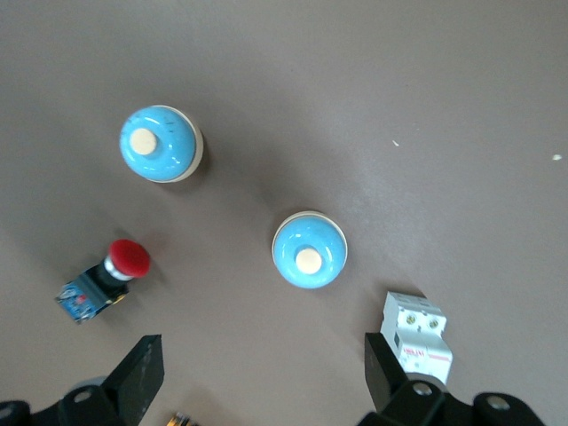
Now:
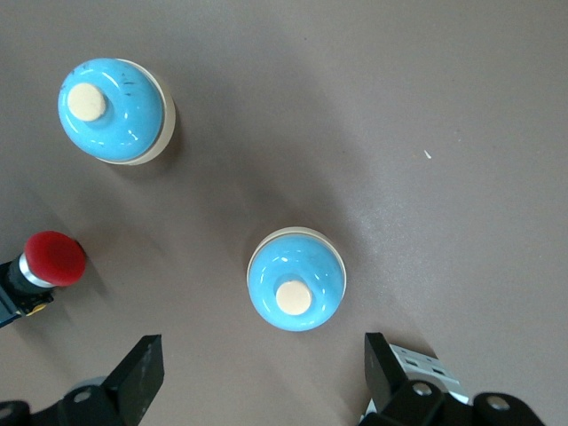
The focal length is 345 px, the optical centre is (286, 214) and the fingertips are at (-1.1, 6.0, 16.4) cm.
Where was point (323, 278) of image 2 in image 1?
[329, 245]
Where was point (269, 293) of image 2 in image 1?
[290, 261]
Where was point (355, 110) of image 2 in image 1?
[336, 117]
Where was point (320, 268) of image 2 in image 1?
[326, 238]
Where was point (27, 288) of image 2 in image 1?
[113, 283]
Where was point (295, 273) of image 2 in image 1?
[307, 244]
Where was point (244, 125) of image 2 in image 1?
[255, 140]
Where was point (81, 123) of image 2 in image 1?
[140, 157]
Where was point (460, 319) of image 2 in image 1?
[439, 266]
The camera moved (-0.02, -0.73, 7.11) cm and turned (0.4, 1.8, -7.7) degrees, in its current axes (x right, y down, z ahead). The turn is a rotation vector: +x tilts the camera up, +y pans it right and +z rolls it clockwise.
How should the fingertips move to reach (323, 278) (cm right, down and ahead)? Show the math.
Same point in image 1: (329, 245)
Lens distortion: small
Corrected for the turn = (329, 245) rotated by (-0.4, -1.8, 7.7) degrees = (313, 252)
Disparity in y = 252 - 278 = -26 px
Pixels from centre = 252 - 214 = 38 px
Depth = (focal length × move down - pixels from centre × move ahead) / disparity = (345 × (-0.73) - 38 × 7.11) / (-26) = (-251.85 - 270.18) / (-26) = -522.03 / (-26) = 20.1 cm
Right of the camera = (x - centre x) × depth / focal length = (323 - 286) × 20.1 / 345 = 2.2 cm
Down from the camera = (y - centre y) × depth / focal length = (278 - 214) × 20.1 / 345 = 3.7 cm
Offset = (right, down, depth) - fingertips = (2.2, 3.7, 20.1) - (-1.1, 6.0, 16.4) = (3.3, -2.3, 3.7) cm
Would the fingertips close on that exact spot? no
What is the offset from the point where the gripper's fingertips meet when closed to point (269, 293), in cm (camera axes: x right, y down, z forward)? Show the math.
Same point in image 1: (290, 261)
Lens distortion: small
Corrected for the turn = (290, 261) rotated by (-0.4, -1.8, 7.7) degrees = (273, 263)
Disparity in y = 263 - 293 = -30 px
Pixels from centre = 263 - 214 = 49 px
Depth = (focal length × move down - pixels from centre × move ahead) / disparity = (345 × (-0.73) - 49 × 7.11) / (-30) = (-251.85 - 348.39) / (-30) = -600.24 / (-30) = 20.0 cm
Right of the camera = (x - centre x) × depth / focal length = (269 - 286) × 20.0 / 345 = -1.0 cm
Down from the camera = (y - centre y) × depth / focal length = (293 - 214) × 20.0 / 345 = 4.6 cm
Offset = (right, down, depth) - fingertips = (-1.0, 4.6, 20.0) - (-1.1, 6.0, 16.4) = (0.1, -1.4, 3.6) cm
Would the fingertips close on that exact spot? no
